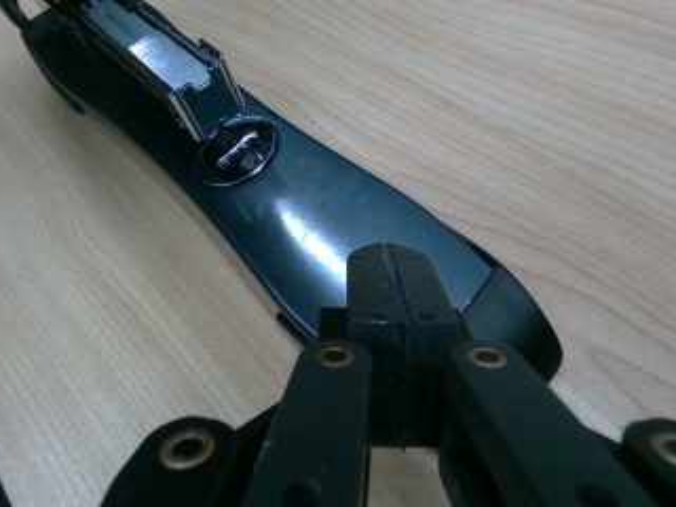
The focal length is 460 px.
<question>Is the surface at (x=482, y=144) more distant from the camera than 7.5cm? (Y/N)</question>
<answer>Y</answer>
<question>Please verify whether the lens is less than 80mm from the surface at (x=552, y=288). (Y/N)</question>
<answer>N</answer>
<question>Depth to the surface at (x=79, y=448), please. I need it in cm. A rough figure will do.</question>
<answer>13cm</answer>
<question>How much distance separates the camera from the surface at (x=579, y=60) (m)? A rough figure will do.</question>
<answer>0.16m</answer>
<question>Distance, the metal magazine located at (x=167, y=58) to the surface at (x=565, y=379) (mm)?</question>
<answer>137mm</answer>
